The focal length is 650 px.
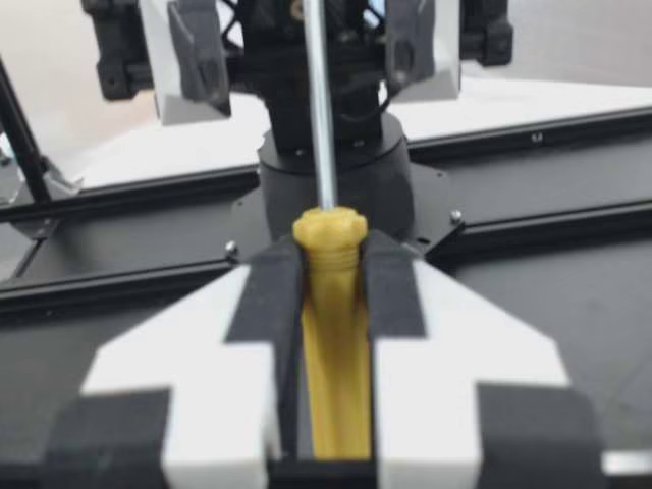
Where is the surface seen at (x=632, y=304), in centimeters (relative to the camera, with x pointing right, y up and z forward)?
(22.2, -3.6, 46.4)

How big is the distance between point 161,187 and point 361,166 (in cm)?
28.3

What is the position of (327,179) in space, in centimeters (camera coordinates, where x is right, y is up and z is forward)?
(0.1, 1.4, 12.4)

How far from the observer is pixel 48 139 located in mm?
693

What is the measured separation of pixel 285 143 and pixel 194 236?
162 millimetres

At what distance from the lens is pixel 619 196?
0.58 meters

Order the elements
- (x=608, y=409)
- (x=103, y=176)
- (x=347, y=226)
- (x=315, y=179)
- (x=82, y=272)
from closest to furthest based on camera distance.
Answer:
(x=347, y=226)
(x=608, y=409)
(x=315, y=179)
(x=82, y=272)
(x=103, y=176)

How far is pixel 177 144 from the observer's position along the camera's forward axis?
0.78 meters

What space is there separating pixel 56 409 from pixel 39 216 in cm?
31.4

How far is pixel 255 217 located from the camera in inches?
22.95

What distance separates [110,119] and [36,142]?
0.08 metres

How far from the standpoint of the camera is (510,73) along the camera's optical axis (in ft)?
2.53

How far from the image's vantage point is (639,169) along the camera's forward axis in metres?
0.62

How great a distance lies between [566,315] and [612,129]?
31.0cm

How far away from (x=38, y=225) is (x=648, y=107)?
2.175ft

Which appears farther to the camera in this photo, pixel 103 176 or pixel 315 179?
pixel 103 176

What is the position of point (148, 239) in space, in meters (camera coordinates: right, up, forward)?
(-0.170, 0.014, 0.634)

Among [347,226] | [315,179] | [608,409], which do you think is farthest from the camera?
[315,179]

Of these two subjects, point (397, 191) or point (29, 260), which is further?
point (29, 260)

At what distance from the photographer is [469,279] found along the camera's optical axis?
1.683 ft

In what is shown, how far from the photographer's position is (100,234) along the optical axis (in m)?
0.66

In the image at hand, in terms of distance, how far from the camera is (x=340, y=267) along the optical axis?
116 mm
